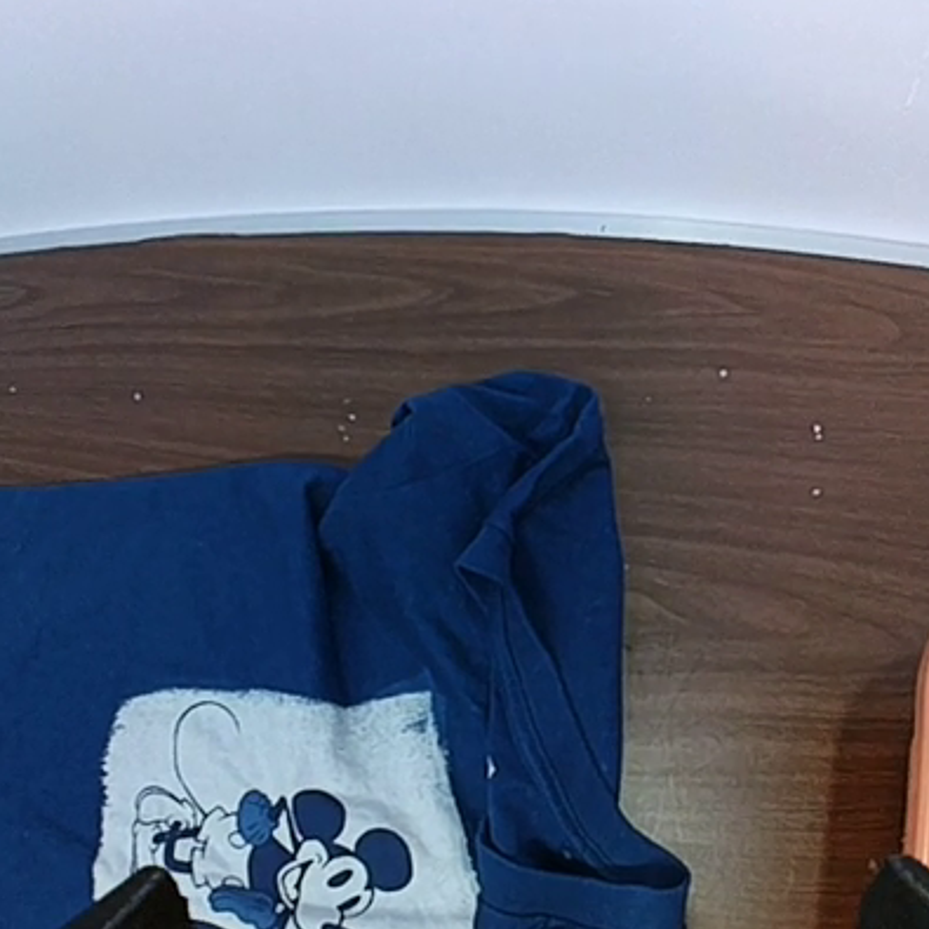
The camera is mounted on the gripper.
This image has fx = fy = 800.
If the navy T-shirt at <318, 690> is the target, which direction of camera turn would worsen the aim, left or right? right
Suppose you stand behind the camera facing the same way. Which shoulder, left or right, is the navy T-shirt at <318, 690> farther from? right
